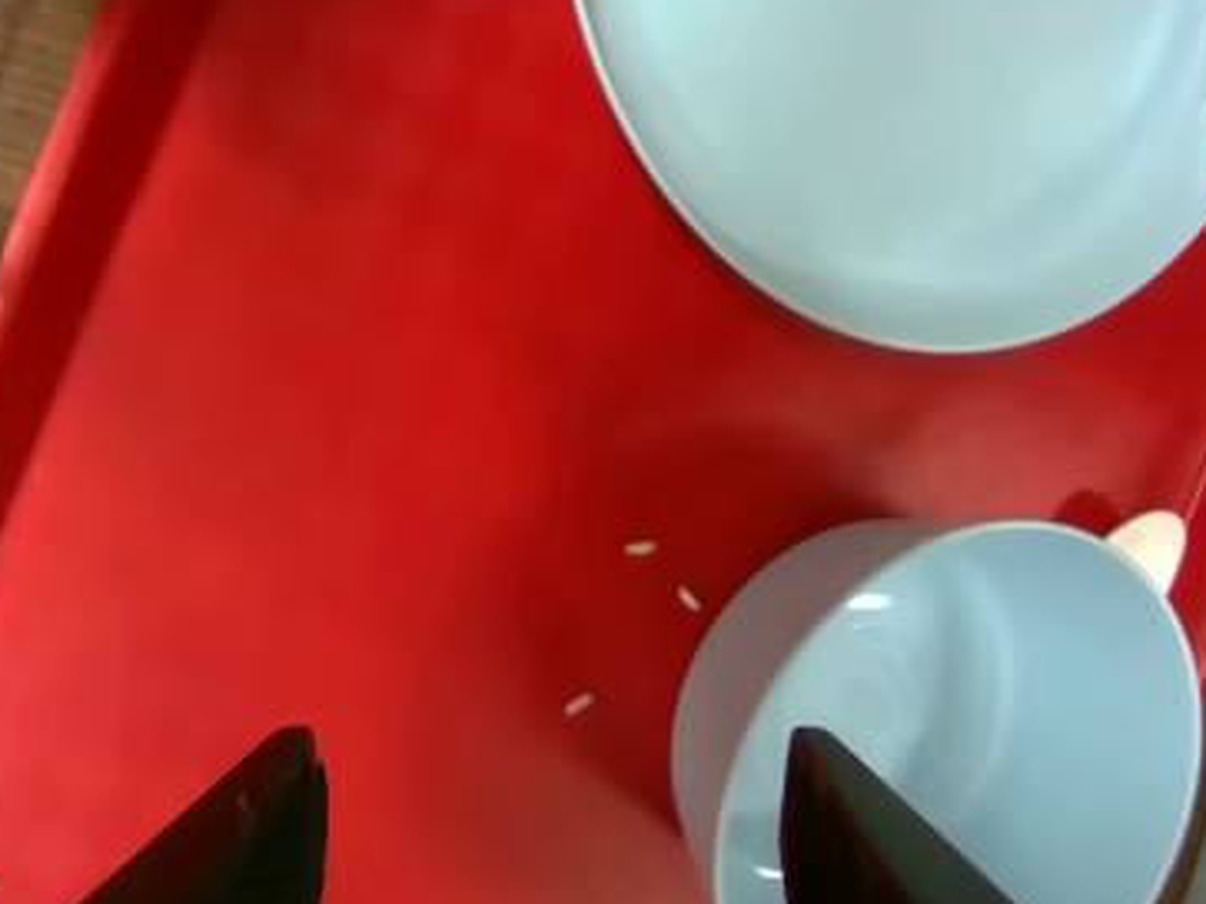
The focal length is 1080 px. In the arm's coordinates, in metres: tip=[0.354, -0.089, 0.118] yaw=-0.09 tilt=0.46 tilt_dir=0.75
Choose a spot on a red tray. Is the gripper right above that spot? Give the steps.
Red tray: pixel (373, 370)
Spot straight below the gripper: (358, 498)
Gap right in the picture ~ 0.004 m
Gap up in the picture ~ 0.025 m
Picture right, in the arm's axes = (cos(yaw), sin(yaw)) = (cos(-0.09), sin(-0.09)) = (0.996, -0.090)
Picture up, in the arm's axes = (-sin(yaw), cos(yaw)) = (0.090, 0.996)
Move = gap right * picture right + gap up * picture up = 0.004 * (0.996, -0.090) + 0.025 * (0.090, 0.996) = (0.006, 0.025) m
Target = tip + move = (0.354, -0.089) + (0.006, 0.025) = (0.360, -0.064) m
Length of the move = sqrt(0.006**2 + 0.025**2) = 0.026 m
Lined up (within 0.02 m)? 0.026 >= 0.02, so no
